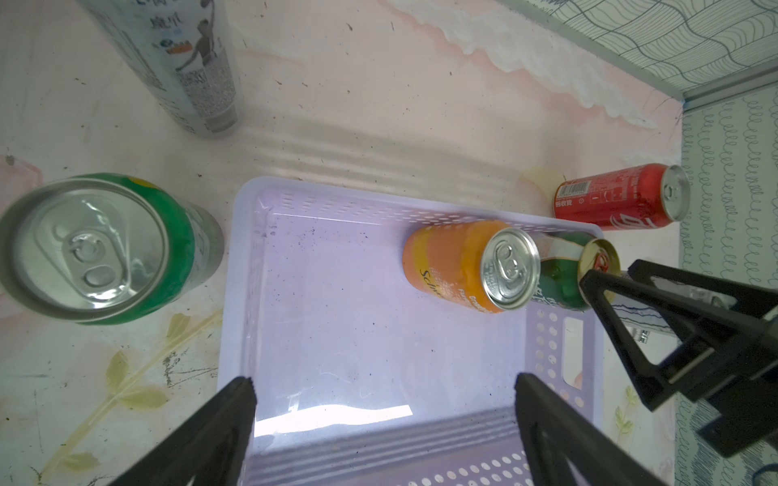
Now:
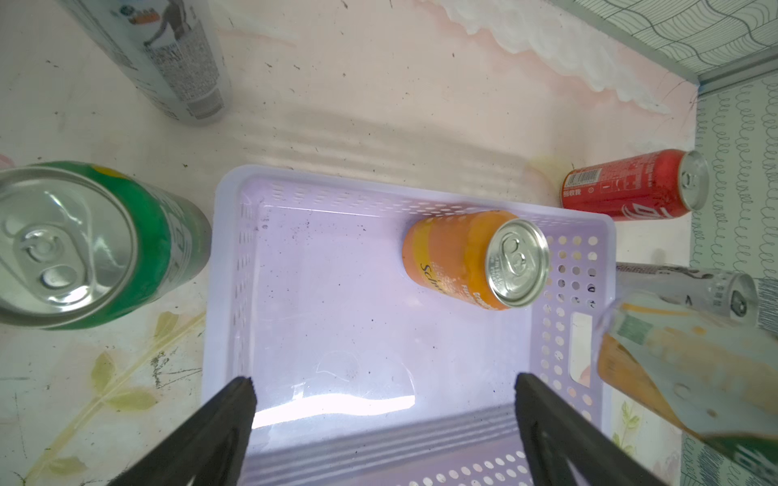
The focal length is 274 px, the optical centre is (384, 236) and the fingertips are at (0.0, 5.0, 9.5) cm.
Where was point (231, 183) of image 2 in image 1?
[248, 192]
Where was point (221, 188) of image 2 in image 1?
[239, 197]
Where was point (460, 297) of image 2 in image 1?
[457, 300]
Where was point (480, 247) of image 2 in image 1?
[476, 254]
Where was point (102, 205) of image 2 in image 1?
[138, 213]
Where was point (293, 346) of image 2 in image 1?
[297, 348]
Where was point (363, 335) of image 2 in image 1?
[364, 338]
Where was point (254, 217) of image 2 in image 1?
[263, 224]
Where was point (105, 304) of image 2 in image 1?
[138, 301]
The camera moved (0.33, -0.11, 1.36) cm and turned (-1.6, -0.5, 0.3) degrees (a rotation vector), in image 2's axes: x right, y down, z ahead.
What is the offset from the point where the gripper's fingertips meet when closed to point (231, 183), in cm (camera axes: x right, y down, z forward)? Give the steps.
Match in image 1: (248, 192)
Lens distortion: small
With the camera's turn undone = (248, 192) rotated by (1.6, 0.5, -0.3) degrees = (250, 185)
Shift in x = 250 - 231 = 19 px
Pixels from centre = 250 - 384 = -134 px
Depth = (focal length * move right - pixels from centre * move ahead) / shift = (274 * 0.33 - (-134) * 1.36) / 19 = (90.42 - (-182.24)) / 19 = 272.66 / 19 = 14.4 cm
Right of the camera ~ -8.1 cm
Down from the camera ~ -2.6 cm
Offset = (right, down, depth) - fingertips = (-8.1, -2.6, 14.4) - (0.0, 5.0, 9.5) = (-8.1, -7.6, 4.9) cm
Is that point where the fingertips would close? no
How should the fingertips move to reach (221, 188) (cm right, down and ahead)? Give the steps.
Match in image 1: (239, 197)
Lens distortion: small
With the camera's turn undone = (239, 197) rotated by (1.6, 0.5, -0.3) degrees = (241, 190)
Shift in x = 241 - 221 = 20 px
Pixels from centre = 241 - 384 = -143 px
Depth = (focal length * move right - pixels from centre * move ahead) / shift = (274 * 0.33 - (-143) * 1.36) / 20 = (90.42 - (-194.48)) / 20 = 284.9 / 20 = 14.2 cm
Right of the camera = (x - centre x) * depth / focal length = (221 - 384) * 14.2 / 274 = -8.4 cm
Down from the camera = (y - centre y) * depth / focal length = (188 - 236) * 14.2 / 274 = -2.5 cm
Offset = (right, down, depth) - fingertips = (-8.4, -2.5, 14.2) - (0.0, 5.0, 9.5) = (-8.4, -7.5, 4.7) cm
Is that point where the fingertips would close? no
